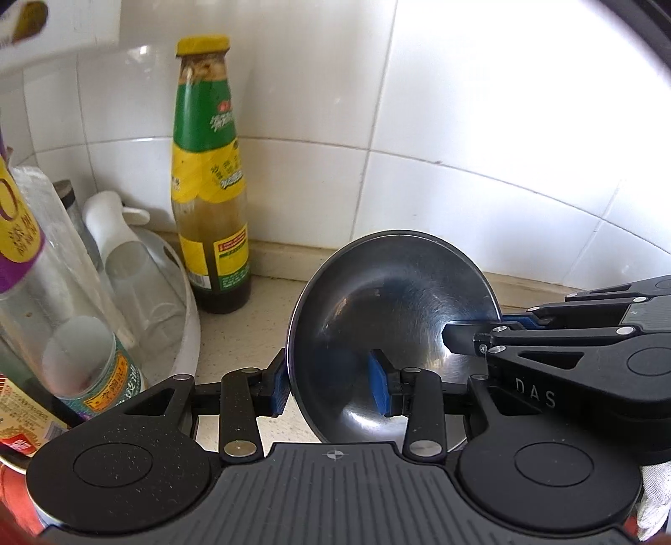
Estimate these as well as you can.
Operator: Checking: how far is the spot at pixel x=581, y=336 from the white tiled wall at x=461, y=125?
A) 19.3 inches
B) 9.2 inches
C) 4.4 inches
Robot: B
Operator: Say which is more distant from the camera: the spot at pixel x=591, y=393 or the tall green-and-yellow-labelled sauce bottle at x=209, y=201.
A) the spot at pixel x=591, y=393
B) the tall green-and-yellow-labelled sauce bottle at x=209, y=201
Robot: B
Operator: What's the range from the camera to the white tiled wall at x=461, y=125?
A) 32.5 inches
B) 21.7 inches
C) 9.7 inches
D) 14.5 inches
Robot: C
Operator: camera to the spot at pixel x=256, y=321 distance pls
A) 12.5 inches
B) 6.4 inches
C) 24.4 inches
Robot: A
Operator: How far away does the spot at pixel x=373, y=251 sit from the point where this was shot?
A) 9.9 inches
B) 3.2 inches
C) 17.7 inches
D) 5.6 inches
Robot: D
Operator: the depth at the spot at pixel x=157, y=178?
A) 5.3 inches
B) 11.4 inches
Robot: B
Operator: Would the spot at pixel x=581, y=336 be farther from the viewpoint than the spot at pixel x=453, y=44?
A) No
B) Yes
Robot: A
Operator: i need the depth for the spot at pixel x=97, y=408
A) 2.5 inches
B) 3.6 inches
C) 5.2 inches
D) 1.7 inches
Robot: C
